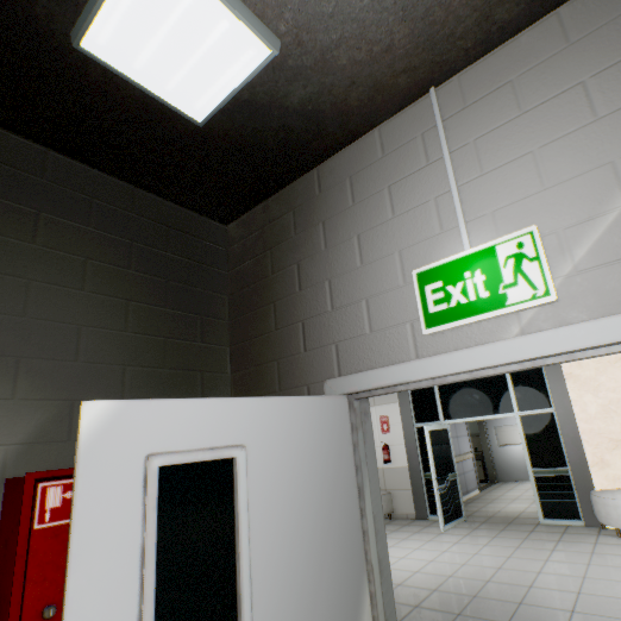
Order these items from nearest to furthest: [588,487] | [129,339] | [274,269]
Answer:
1. [129,339]
2. [274,269]
3. [588,487]

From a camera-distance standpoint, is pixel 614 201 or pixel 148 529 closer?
pixel 148 529

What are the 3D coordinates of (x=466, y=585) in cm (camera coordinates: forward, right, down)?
(446, 195, 343)

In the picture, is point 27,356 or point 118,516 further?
point 27,356

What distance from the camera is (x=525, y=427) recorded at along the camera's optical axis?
23.6 feet

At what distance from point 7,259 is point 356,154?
5.29ft

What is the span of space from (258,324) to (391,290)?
0.88 m

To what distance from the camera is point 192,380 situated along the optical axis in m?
2.10

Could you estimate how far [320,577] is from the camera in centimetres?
132

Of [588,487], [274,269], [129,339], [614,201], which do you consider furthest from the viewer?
[588,487]

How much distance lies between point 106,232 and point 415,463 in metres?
8.34

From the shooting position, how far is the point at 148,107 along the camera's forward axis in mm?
1732

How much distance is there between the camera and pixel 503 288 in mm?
1308

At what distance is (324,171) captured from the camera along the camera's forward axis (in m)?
2.09

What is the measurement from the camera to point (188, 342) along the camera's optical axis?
2158mm

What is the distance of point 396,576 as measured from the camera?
5.06m

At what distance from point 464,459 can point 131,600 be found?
11018mm

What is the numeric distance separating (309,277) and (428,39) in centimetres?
112

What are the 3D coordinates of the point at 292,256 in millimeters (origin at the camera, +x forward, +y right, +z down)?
(2136, -95, -294)

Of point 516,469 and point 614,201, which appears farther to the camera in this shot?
point 516,469

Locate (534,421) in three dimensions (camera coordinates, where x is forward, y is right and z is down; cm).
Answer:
(712, 442, 220)

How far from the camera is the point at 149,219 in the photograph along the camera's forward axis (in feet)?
7.23

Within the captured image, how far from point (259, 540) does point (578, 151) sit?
1.70 metres
